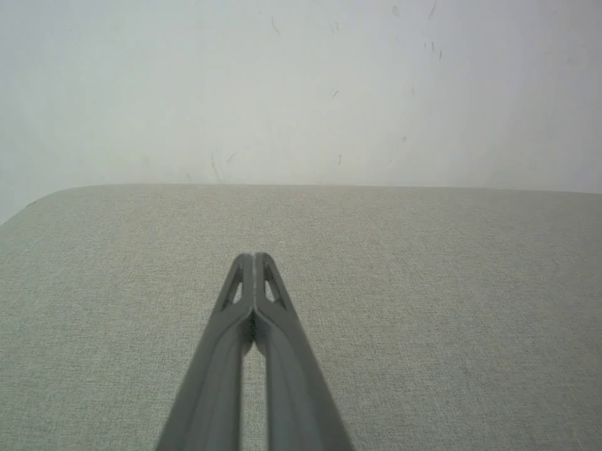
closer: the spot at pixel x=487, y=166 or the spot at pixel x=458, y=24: The spot at pixel x=458, y=24.
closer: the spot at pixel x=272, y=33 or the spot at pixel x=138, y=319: The spot at pixel x=138, y=319.
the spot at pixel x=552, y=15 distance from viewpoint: 0.553 m.
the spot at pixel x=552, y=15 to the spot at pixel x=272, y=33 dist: 0.496 m.
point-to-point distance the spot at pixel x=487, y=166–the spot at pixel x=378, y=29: 0.398 m.
